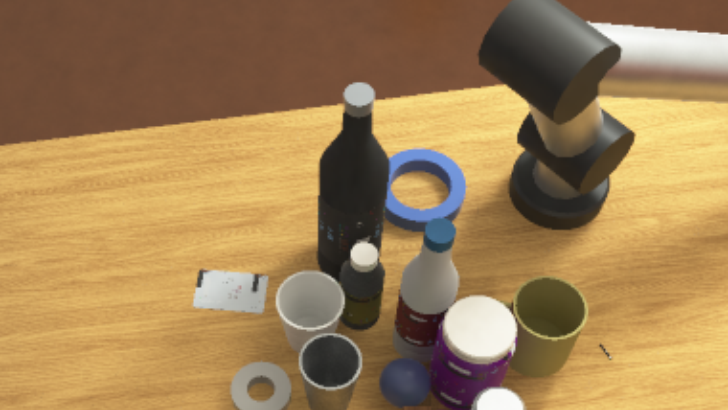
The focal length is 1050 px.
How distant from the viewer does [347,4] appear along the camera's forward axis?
2506mm

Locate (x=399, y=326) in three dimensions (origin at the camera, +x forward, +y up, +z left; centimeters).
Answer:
(118.0, -13.7, -4.0)

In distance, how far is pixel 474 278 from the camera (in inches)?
50.68

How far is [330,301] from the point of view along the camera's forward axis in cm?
120.5

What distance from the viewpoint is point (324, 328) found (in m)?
1.147

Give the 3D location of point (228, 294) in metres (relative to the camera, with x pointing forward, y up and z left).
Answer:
(1.258, -0.108, 0.163)

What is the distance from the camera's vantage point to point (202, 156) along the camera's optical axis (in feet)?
4.515

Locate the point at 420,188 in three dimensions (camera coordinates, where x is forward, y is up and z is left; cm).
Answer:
(136.0, 1.9, -7.0)

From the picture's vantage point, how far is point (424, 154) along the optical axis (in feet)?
4.467

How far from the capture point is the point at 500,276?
1.291 meters

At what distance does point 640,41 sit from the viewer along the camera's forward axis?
1.070m

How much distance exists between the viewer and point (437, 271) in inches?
42.50
